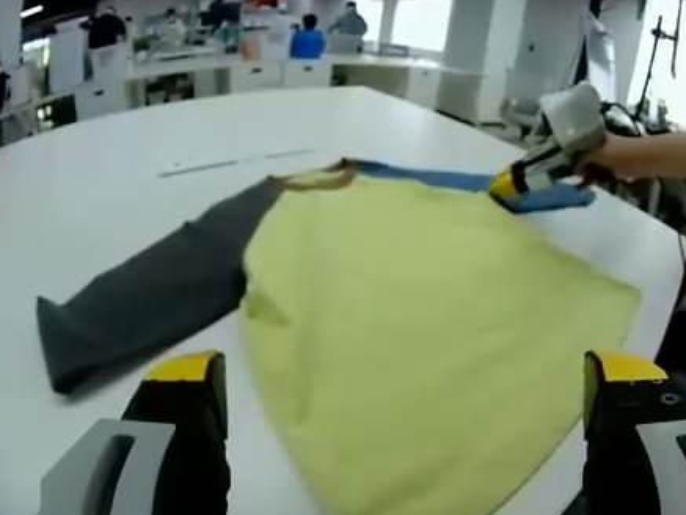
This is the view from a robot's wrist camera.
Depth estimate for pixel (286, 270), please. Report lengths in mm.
Maybe 303 mm.
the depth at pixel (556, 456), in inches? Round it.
About 6 in.
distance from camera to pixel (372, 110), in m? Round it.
The depth is 0.84 m.
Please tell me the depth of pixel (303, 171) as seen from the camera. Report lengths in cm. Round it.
48 cm or so.
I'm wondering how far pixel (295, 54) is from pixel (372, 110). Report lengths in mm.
That's roughly 1977 mm.
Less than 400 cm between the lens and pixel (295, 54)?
yep
